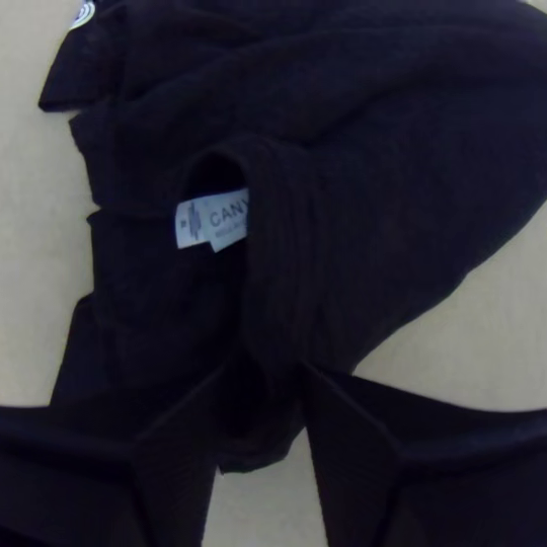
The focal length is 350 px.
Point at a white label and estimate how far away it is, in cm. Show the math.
Pixel: (213, 215)
Opposite edges: (208, 195), (219, 250)
Span in pixels = sqrt((219 - 208)^2 + (250 - 195)^2) = 56 px
Real span ≈ 2.0 cm
Distance = focal length * real span / span in pixels = 350 * 2.0 / 56 = 12.5 cm
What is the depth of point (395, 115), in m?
0.14
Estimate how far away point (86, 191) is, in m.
0.14
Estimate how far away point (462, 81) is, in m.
0.15
